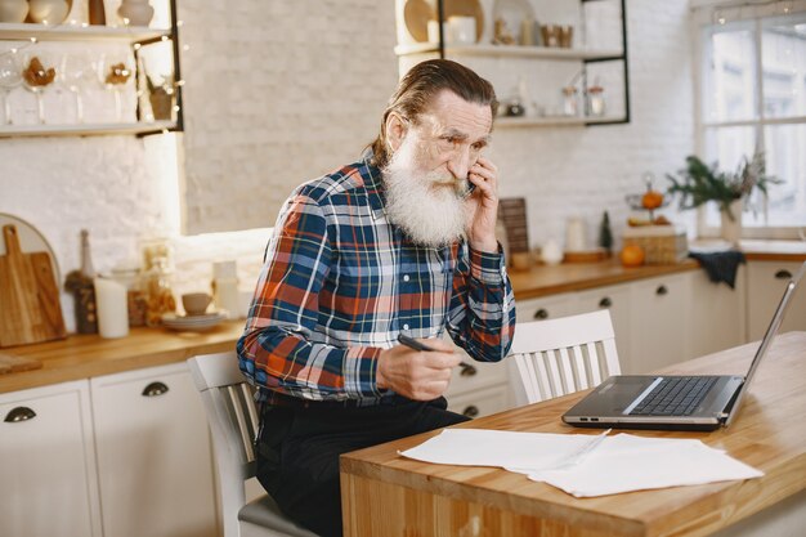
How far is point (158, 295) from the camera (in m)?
4.121
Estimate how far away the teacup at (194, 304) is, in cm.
402.7
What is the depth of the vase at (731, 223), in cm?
642.6
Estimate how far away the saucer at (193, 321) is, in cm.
396.7
